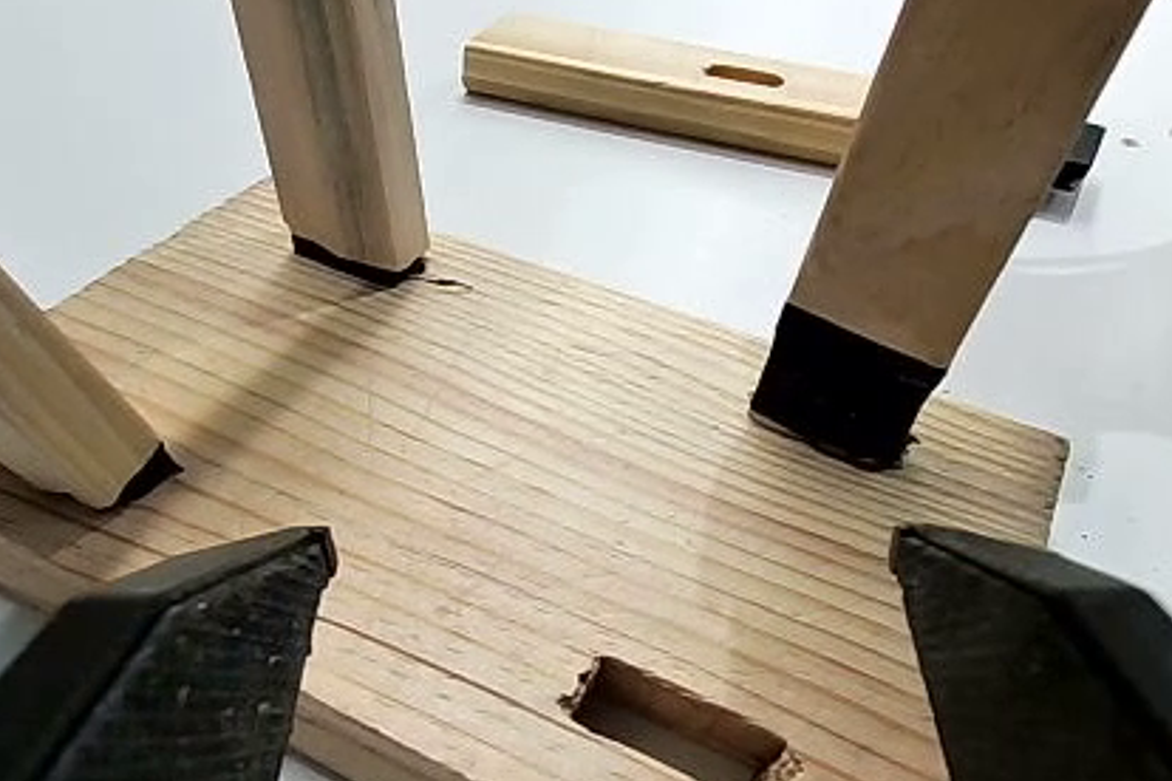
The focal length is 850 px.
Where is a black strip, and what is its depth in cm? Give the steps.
Pixel: (833, 386)
Edges: (767, 361), (913, 424)
Size in pixels = sqrt((913 - 767)^2 + (424 - 361)^2) = 159 px
Real size ≈ 3.5 cm
Depth = focal length * real size / size in pixels = 850 * 3.5 / 159 = 18.7 cm
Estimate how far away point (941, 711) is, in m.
0.088
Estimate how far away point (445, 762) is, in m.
0.145
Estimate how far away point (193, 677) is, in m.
0.070
